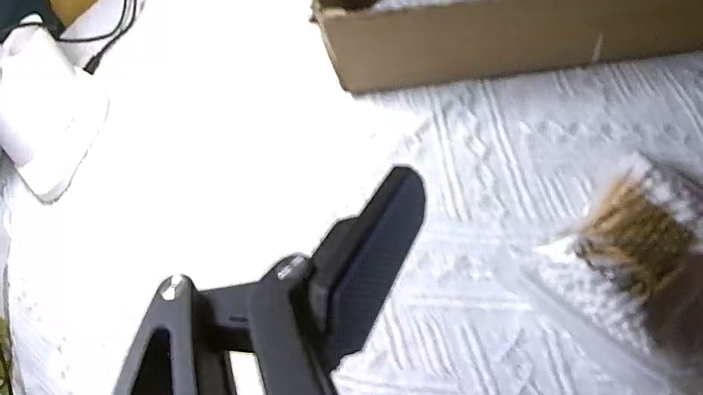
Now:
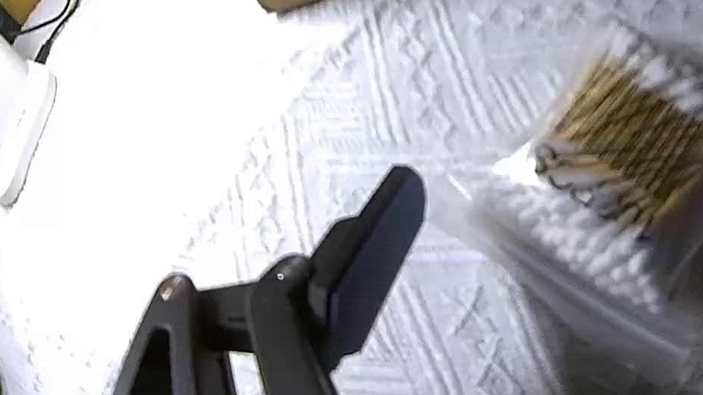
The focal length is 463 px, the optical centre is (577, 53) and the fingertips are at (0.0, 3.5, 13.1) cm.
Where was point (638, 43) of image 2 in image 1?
[652, 169]
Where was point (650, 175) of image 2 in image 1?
[654, 262]
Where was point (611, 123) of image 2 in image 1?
[631, 226]
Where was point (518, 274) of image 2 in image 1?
[550, 321]
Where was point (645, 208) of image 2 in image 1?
[648, 284]
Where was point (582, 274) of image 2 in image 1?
[600, 324]
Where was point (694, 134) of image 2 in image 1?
[685, 238]
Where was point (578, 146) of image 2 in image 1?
[607, 240]
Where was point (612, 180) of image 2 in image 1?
[628, 264]
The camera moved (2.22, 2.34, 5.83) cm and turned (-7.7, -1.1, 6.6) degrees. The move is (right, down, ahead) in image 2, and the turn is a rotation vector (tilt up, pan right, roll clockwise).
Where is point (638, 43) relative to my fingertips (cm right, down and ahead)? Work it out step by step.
Match in image 1: (652, 169)
Lens distortion: too large to triangulate
Depth by eye ≈ 14.3 cm
Right of the camera = (x − centre x) × depth ÷ focal length = (638 − 577) × 14.3 ÷ 463 = 1.9 cm
Down from the camera = (y − centre y) × depth ÷ focal length = (43 − 53) × 14.3 ÷ 463 = -0.3 cm
From the fingertips = (right, down, depth) − fingertips = (1.9, -0.3, 14.3) − (0.0, 3.5, 13.1) = (1.9, -3.8, 1.2) cm
If I closed now, would that point be between the fingertips? no
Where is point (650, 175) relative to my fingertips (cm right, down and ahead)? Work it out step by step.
Match in image 1: (654, 262)
Lens distortion: too large to triangulate
Depth by eye ≈ 11.7 cm
Right of the camera = (x − centre x) × depth ÷ focal length = (650 − 577) × 11.7 ÷ 463 = 1.8 cm
Down from the camera = (y − centre y) × depth ÷ focal length = (175 − 53) × 11.7 ÷ 463 = 3.1 cm
From the fingertips = (right, down, depth) − fingertips = (1.8, 3.1, 11.7) − (0.0, 3.5, 13.1) = (1.8, -0.4, -1.4) cm
If I closed now, would that point be between the fingertips? yes
